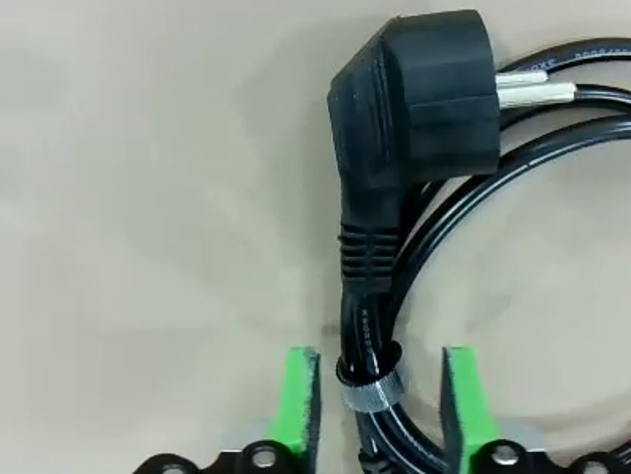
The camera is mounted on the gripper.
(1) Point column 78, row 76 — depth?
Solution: About 14.8 centimeters from the camera.
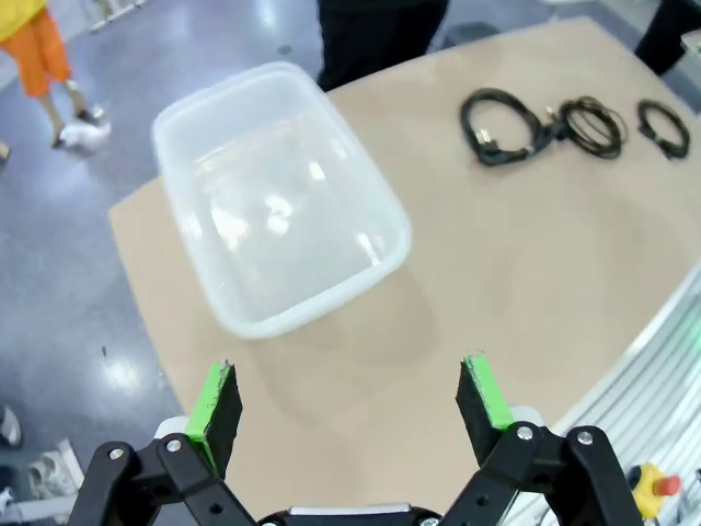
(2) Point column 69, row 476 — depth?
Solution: About 110.1 centimeters from the camera.
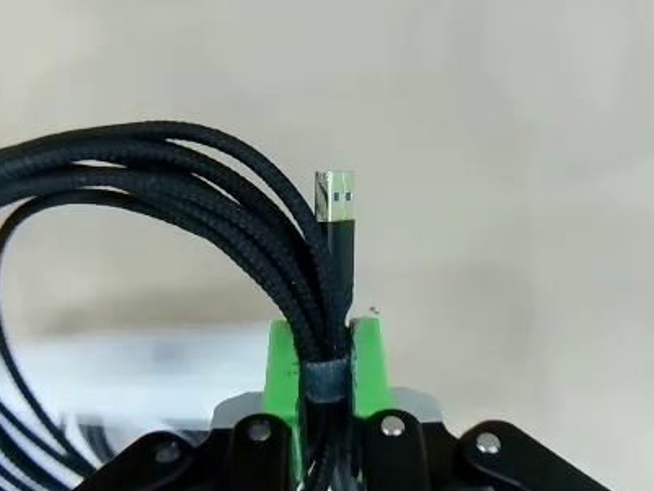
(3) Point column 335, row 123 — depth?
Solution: About 33.2 centimeters from the camera.
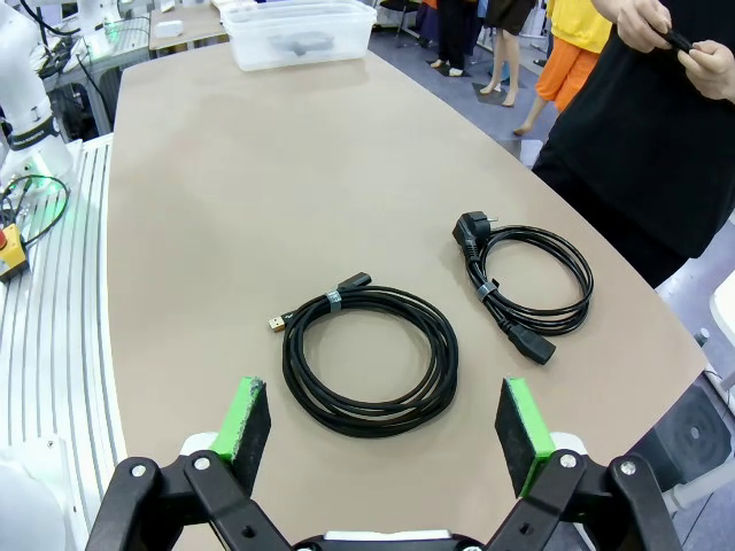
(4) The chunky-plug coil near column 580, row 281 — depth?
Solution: About 43.9 centimeters from the camera.
